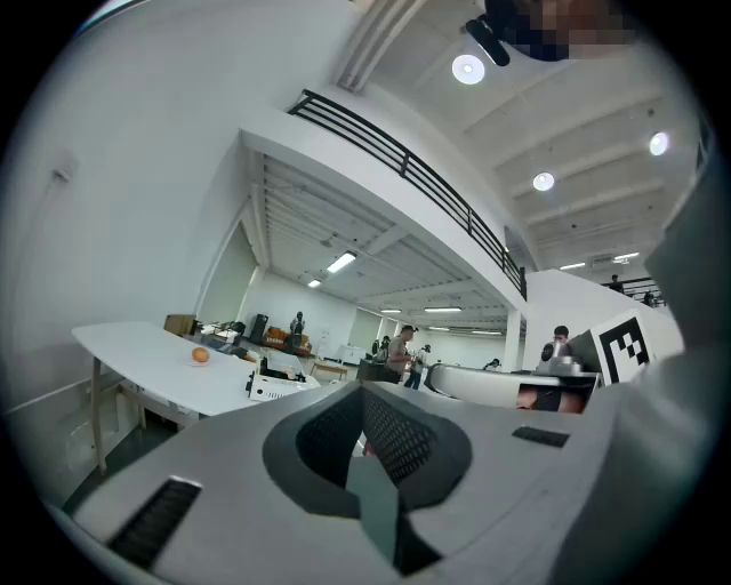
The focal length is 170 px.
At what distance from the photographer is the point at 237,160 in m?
1.215

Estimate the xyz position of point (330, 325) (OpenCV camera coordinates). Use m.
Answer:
(-1.429, 1.315, 6.711)

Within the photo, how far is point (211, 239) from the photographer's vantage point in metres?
1.494

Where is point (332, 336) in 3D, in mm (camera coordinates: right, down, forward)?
(-1330, 1762, 6637)

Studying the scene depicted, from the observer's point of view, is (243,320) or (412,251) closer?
(412,251)

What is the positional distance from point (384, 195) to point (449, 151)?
9.663ft

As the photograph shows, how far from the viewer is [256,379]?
22.67 inches

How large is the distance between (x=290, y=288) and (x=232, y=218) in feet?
15.371

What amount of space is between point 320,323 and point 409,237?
518.4cm

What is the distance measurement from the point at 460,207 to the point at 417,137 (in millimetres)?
1740

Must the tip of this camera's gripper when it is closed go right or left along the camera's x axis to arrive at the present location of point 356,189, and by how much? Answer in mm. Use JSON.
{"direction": "left", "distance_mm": 100}

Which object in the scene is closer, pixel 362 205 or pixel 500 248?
pixel 362 205

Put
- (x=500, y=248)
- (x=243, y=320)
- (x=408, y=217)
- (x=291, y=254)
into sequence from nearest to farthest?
(x=408, y=217) → (x=500, y=248) → (x=291, y=254) → (x=243, y=320)

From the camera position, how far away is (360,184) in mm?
1457

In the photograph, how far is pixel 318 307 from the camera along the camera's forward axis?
21.697 ft

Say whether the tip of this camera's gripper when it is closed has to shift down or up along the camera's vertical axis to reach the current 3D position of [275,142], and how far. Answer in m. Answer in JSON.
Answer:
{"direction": "up", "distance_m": 1.354}

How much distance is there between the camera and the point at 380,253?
3174 millimetres

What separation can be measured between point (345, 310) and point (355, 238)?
459.8 cm

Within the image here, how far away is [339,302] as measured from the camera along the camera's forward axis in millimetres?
7034

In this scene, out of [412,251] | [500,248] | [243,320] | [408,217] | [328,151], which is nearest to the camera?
[328,151]

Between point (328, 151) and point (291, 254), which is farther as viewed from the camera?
point (291, 254)

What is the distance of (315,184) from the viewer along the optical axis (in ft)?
6.192

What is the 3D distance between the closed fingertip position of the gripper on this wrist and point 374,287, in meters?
5.181

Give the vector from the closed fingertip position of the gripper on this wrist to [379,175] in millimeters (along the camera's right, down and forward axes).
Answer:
(130, -1267, 1471)

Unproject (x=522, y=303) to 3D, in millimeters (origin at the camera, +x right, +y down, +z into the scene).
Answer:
(3933, 282, 3457)

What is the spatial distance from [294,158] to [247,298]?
5.504m

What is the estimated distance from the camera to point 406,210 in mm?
1693
